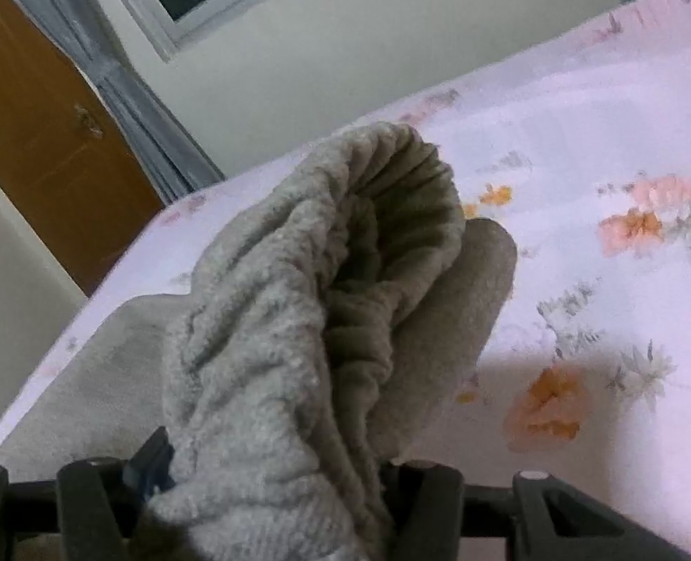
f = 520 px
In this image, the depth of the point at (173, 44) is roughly 179 centimetres.
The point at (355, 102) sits 179 centimetres from the camera.
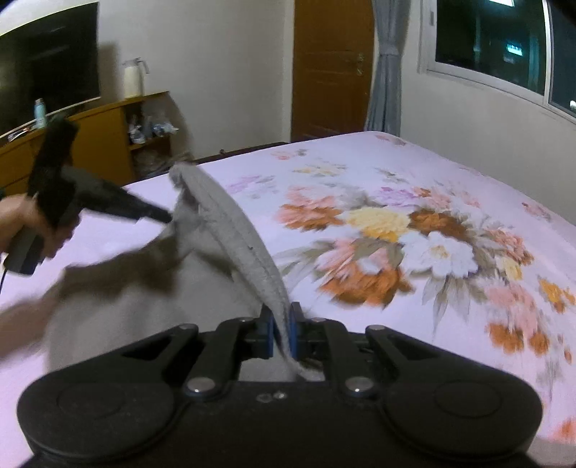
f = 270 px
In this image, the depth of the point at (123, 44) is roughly 123 centimetres.
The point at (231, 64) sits 186 centimetres from the camera.
